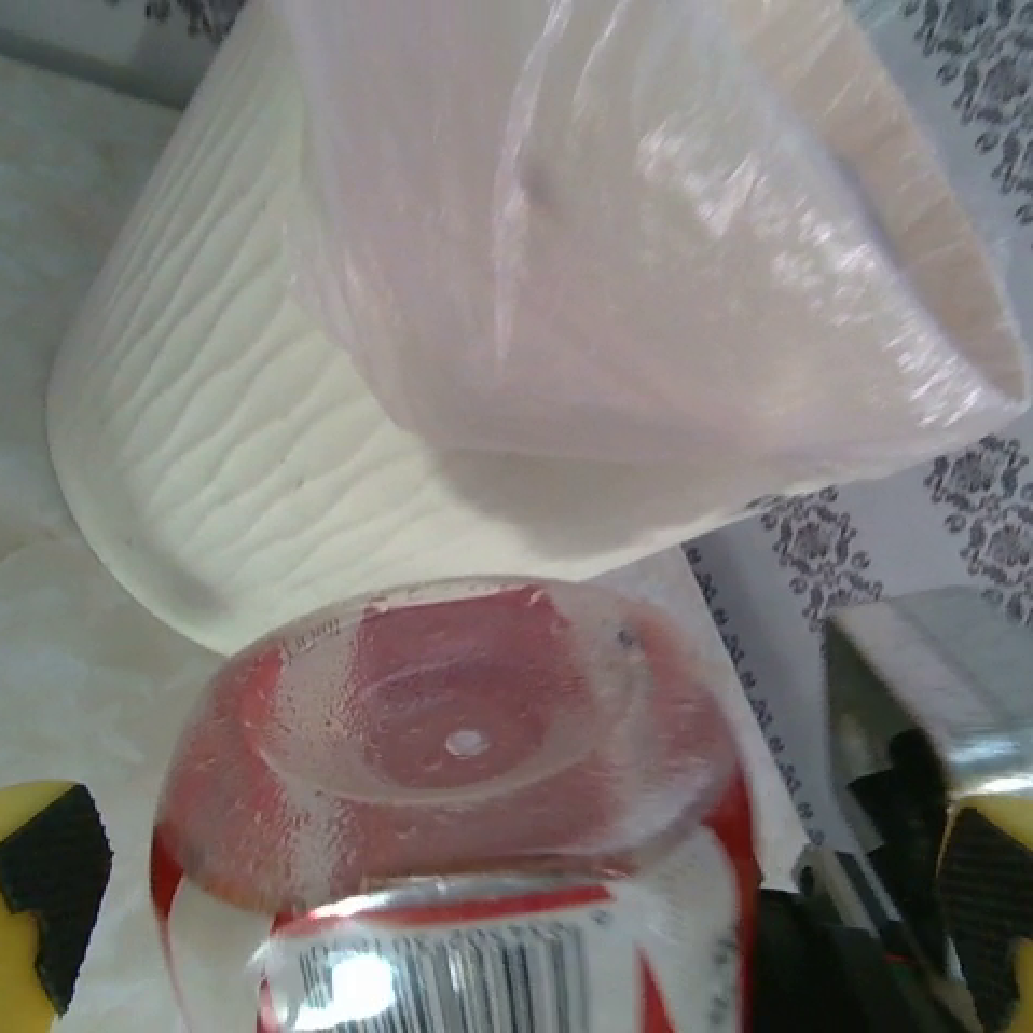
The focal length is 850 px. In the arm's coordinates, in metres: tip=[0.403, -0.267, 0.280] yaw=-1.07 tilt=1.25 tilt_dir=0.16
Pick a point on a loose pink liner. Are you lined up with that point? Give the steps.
Loose pink liner: at (594, 257)
Going straight down, the gripper lands: left of the image
Gap right in the image ≈ 0.009 m
Gap up in the image ≈ 0.107 m
Image right, in the arm's axes = (cos(yaw), sin(yaw)) = (cos(-1.07), sin(-1.07)) = (0.480, -0.877)
Image up, in the arm's axes = (-sin(yaw), cos(yaw)) = (0.877, 0.480)
Move = gap right * image right + gap up * image up = 0.009 * (0.480, -0.877) + 0.107 * (0.877, 0.480) = (0.098, 0.043) m
New position = tip + move = (0.403, -0.267) + (0.098, 0.043) = (0.501, -0.224) m
Length of the move = sqrt(0.098^2 + 0.043^2) = 0.107 m
Lined up (within 0.02 m)? 0.107 >= 0.02, so no
